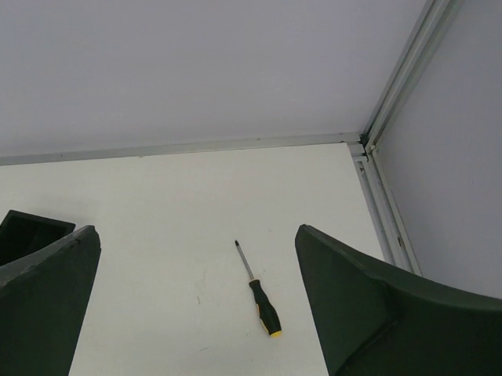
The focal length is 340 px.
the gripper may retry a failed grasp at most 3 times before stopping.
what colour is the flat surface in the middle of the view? it's white.
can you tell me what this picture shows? a screwdriver with a black and yellow handle lies on a white surface between two dark gripper fingers, with pale panels behind and a black object partly in view on the left.
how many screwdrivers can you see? there's just one screwdriver.
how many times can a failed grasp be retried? at most 3 times
Work out how far left or right the screwdriver at (x=257, y=291) is from the claw. right by 8.4 cm
